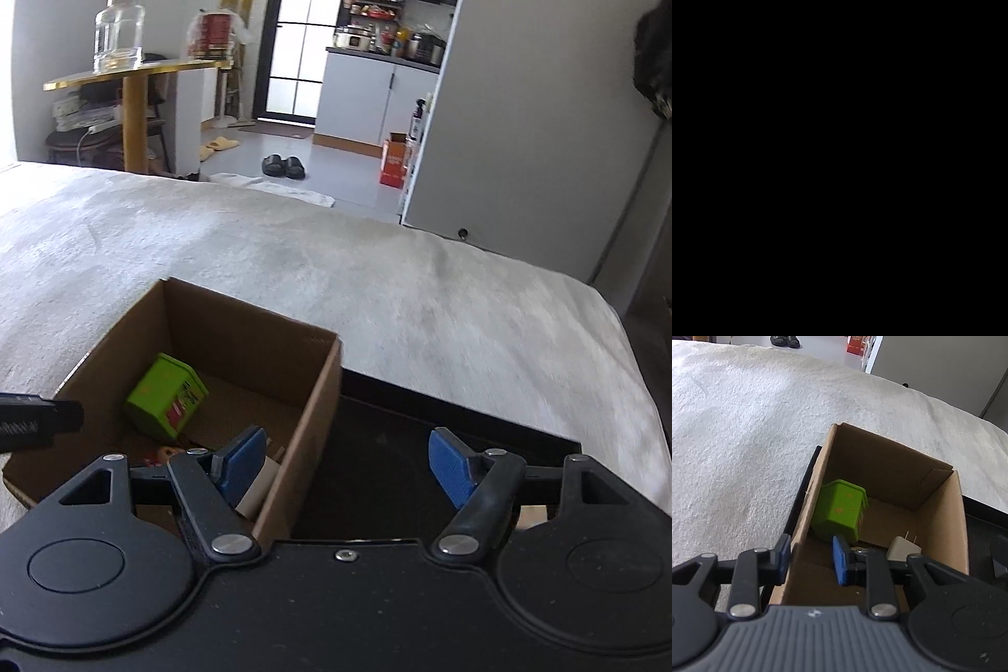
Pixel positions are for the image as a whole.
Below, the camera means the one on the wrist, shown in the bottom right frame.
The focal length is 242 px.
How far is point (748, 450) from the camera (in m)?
0.344
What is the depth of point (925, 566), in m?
0.086
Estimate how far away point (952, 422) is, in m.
0.552
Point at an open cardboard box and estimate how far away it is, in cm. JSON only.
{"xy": [958, 525], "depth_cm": 21.0}
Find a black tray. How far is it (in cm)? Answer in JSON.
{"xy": [992, 525], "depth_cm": 33.9}
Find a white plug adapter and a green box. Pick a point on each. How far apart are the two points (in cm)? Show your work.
White plug adapter: pixel (903, 548), depth ≈ 25.3 cm
Green box: pixel (840, 514), depth ≈ 23.2 cm
Difference across the image ≈ 8.8 cm
Depth difference = 25.3 - 23.2 = 2.1 cm
Total distance = √(difference across the image² + depth difference²) = √(8.8² + 2.1²) = 9.0 cm
